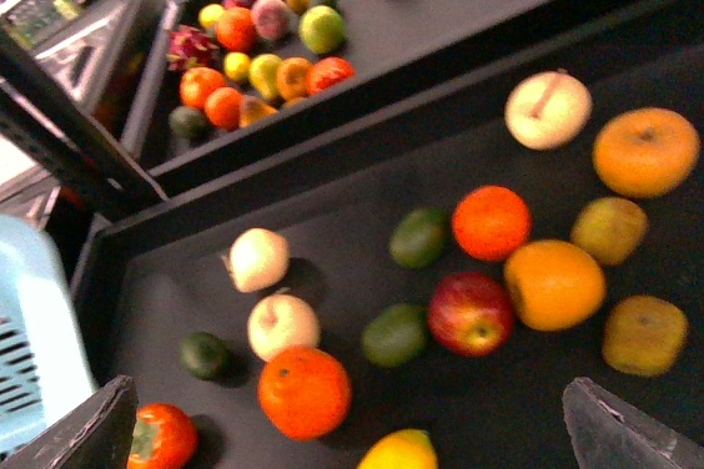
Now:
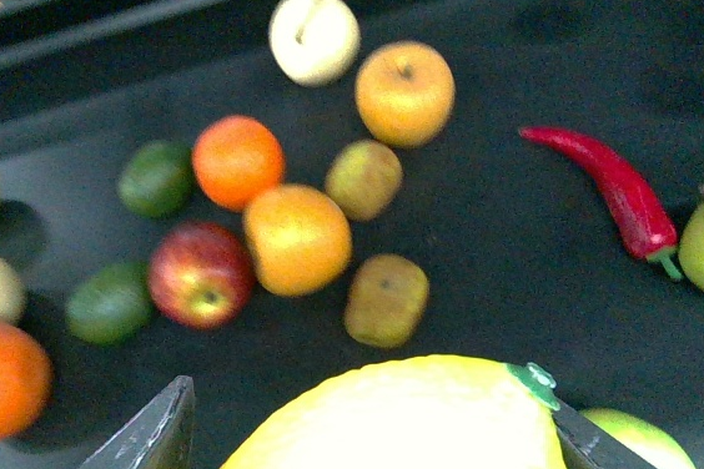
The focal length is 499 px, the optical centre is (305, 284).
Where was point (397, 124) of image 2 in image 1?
[640, 180]
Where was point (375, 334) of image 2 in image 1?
[636, 364]
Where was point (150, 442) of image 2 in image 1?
on the gripper
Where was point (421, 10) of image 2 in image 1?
[649, 69]
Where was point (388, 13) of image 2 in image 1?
[615, 76]
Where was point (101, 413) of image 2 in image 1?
[390, 422]
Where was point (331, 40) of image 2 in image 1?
[566, 114]
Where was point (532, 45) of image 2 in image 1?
out of view
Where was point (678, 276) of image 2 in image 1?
out of view
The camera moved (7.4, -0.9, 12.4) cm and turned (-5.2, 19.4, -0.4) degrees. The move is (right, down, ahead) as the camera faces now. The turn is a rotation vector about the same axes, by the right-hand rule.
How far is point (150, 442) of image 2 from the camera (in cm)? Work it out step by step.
Match in image 1: it moves with the camera, so can't triangulate
Depth ~ 7.7 cm
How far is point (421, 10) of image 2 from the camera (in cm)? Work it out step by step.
Match in image 1: (649, 69)
Lens distortion: small
With the camera's turn undone = (649, 69) rotated by (5.2, -19.4, 0.4) degrees = (450, 52)
Shift in y = 52 - 10 = 42 px
Pixels from centre = 52 - 284 = -232 px
Depth = (focal length * move down - pixels from centre * move ahead) / shift = (499 * (-0.9) - (-232) * 12.4) / 42 = (-449.1 - (-2876.8)) / 42 = 2427.7 / 42 = 57.8 cm
